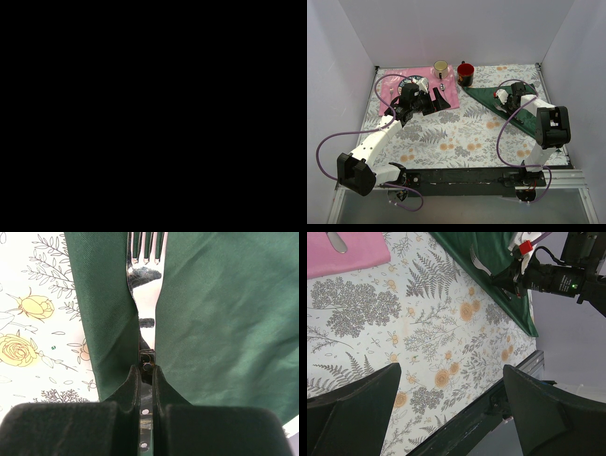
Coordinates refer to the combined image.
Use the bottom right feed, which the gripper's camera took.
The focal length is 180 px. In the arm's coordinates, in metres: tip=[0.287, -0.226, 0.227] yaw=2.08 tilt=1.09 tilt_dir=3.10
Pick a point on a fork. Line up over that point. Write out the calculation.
Fork: at (477, 260)
Spot straight below the gripper: (363, 354)
Gap right in the image ≈ 0.267 m
Gap up in the image ≈ 0.226 m
Image right, in the arm's axes = (cos(yaw), sin(yaw)) = (cos(2.08), sin(2.08)) = (-0.487, 0.873)
Image up, in the arm's axes = (-sin(yaw), cos(yaw)) = (-0.873, -0.487)
Move = gap right · image right + gap up · image up = 0.267 · (-0.487, 0.873) + 0.226 · (-0.873, -0.487) = (-0.327, 0.123) m
Goal = tip + move = (0.287, -0.226) + (-0.327, 0.123) = (-0.040, -0.103) m
Distance to move = √((-0.327)² + 0.123²) = 0.349 m
Already lined up (within 0.02 m)? 0.349 ≥ 0.02, so no
